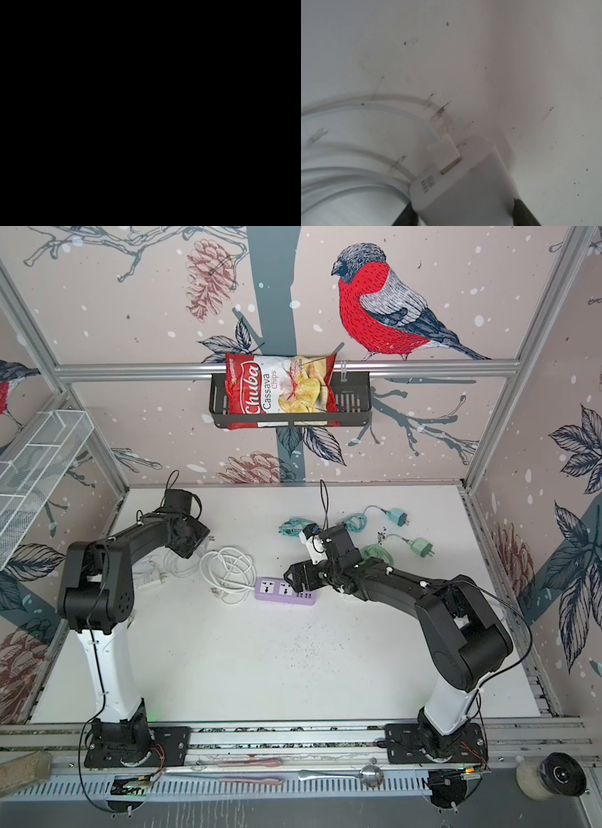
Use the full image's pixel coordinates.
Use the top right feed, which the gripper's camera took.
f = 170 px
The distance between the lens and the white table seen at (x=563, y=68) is 13cm.
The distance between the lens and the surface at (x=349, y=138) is 9cm.
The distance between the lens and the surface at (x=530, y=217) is 8cm.
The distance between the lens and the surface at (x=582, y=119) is 14cm.
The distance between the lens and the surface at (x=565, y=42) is 13cm.
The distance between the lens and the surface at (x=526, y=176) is 13cm.
